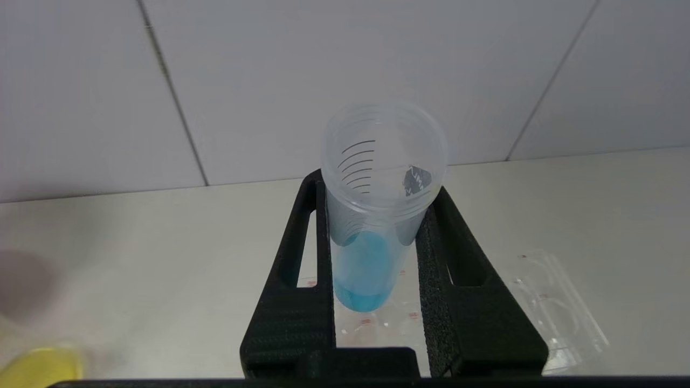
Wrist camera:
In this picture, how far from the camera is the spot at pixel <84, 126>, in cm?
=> 33.4cm
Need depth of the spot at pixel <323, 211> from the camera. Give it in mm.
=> 108mm
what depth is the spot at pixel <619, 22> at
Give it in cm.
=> 34.8cm
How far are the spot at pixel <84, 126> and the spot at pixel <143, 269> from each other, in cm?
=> 15.4cm
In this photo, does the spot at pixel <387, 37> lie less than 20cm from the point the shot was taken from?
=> no
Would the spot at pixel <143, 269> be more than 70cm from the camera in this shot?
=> no
